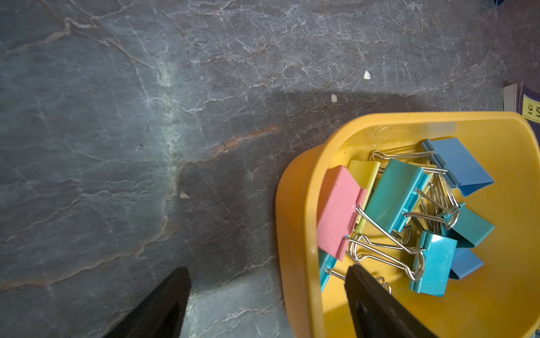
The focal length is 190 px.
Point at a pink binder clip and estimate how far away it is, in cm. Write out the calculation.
Pixel: (342, 195)
Edges: (322, 249), (350, 174)
Size in the image = sqrt((350 - 322)**2 + (249 - 174)**2) = 80 px
Actual size ~ 5.1 cm
Depth = focal length * actual size / size in the image = 190 * 5.1 / 80 = 12.1 cm
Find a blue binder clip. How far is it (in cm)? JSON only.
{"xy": [467, 176], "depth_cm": 16.6}
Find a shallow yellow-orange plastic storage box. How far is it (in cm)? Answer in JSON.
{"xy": [490, 304], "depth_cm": 16.9}
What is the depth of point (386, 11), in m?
0.20
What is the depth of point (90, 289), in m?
0.11
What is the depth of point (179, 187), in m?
0.13
